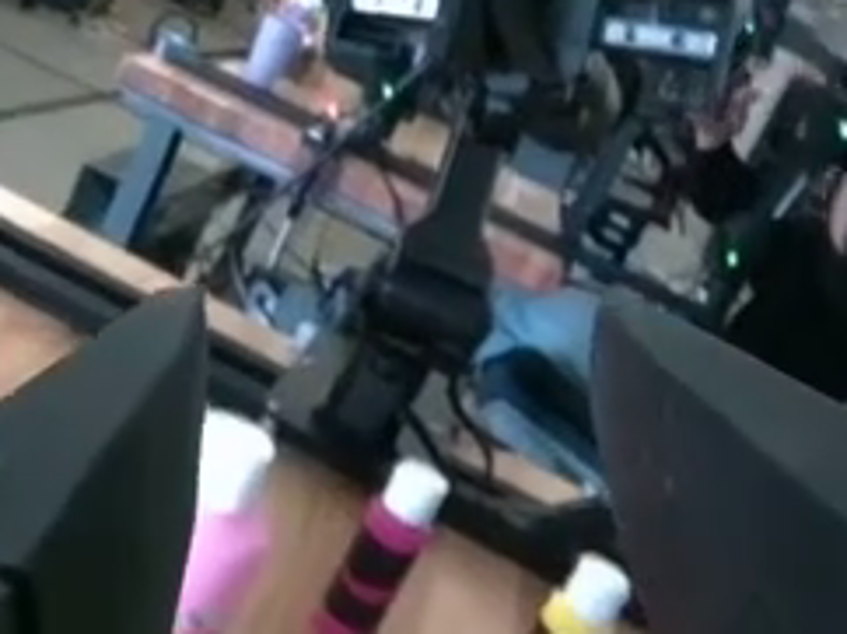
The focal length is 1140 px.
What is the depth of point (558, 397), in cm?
223.0
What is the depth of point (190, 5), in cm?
575.5
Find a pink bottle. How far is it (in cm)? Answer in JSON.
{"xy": [229, 548], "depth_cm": 37.1}
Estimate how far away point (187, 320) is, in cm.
9.7
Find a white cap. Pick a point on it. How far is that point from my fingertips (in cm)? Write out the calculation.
Where the fingertips would meet: at (406, 366), depth ≈ 11.0 cm
White cap: at (236, 439), depth ≈ 38.0 cm
Ahead = object depth - fingertip depth = 38.0 - 11.0 = 27.0 cm
Right of the fingertips ≈ -3.2 cm
Down from the fingertips ≈ 7.2 cm
Total distance = sqrt(ahead^2 + right^2 + down^2) = sqrt(27.0^2 + (-3.2)^2 + 7.2^2) = 28.1 cm
